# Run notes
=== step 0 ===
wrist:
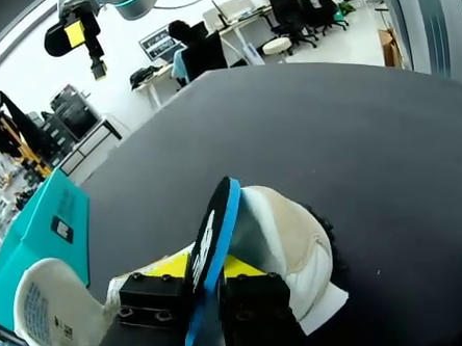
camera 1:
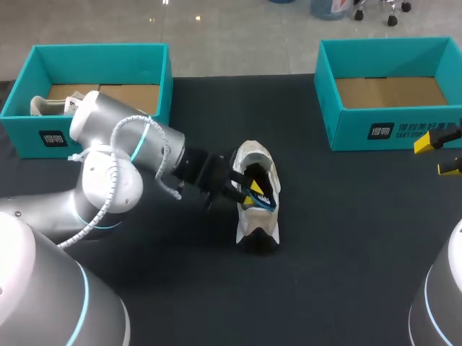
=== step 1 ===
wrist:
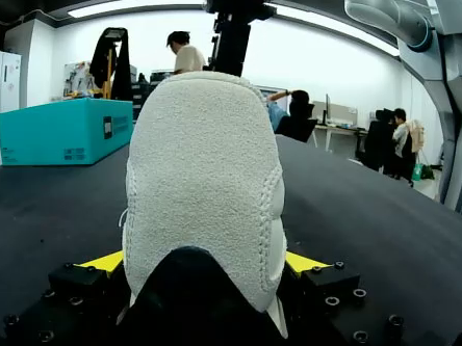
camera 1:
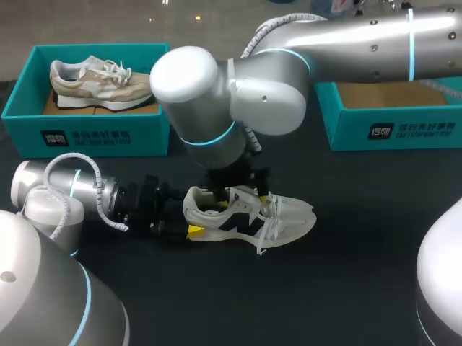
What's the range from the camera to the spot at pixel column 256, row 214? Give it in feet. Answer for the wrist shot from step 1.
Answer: 0.2
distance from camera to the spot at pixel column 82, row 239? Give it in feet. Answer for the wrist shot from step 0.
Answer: 1.2
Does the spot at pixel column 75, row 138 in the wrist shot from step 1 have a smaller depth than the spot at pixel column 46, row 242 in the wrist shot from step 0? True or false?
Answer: False.
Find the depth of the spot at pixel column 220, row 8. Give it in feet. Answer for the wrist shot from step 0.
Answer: 9.1
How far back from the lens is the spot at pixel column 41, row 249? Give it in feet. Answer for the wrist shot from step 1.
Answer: 0.4
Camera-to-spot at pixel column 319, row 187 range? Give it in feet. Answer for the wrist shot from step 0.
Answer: 0.8
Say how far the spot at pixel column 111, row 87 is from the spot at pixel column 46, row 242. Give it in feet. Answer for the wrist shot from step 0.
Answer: 9.2
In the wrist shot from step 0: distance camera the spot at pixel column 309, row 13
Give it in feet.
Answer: 8.9
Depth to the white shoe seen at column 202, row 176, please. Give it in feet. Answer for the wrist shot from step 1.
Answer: 0.2
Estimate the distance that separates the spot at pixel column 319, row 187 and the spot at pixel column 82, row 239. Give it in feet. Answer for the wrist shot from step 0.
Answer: 1.5
